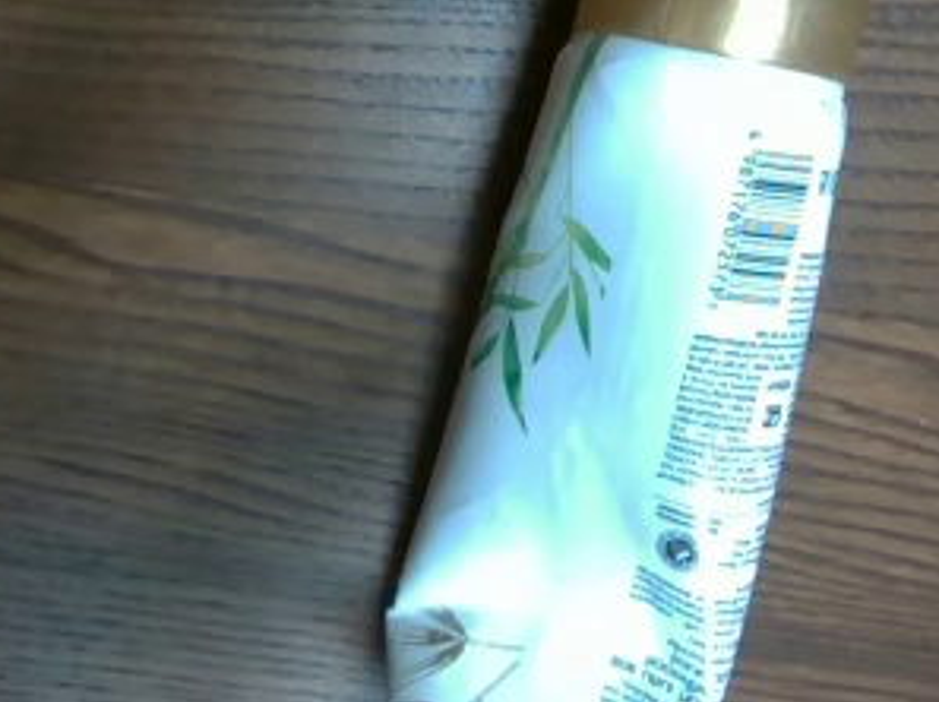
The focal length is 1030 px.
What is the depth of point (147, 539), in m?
0.21
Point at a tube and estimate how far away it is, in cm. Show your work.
Position in the image: (573, 599)
Endpoints: (478, 319), (787, 411)
Span in pixels = √((787 - 478)² + (411 - 319)²) = 322 px
Real span ≈ 5.7 cm
Depth = focal length × real span / span in pixels = 1030 × 5.7 / 322 = 18.2 cm
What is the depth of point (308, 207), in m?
0.21
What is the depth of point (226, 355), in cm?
21.0
